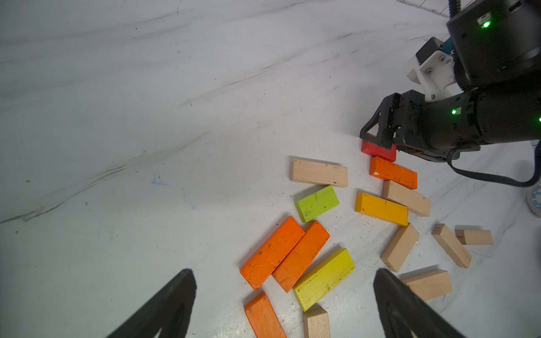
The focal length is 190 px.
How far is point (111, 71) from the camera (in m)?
0.237
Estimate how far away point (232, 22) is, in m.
0.305
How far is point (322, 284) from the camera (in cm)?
24.7
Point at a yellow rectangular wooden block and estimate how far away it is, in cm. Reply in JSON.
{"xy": [320, 280], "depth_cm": 24.7}
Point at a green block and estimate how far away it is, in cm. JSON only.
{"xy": [322, 201], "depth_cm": 27.3}
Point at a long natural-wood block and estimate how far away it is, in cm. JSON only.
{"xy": [442, 233], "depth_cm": 32.8}
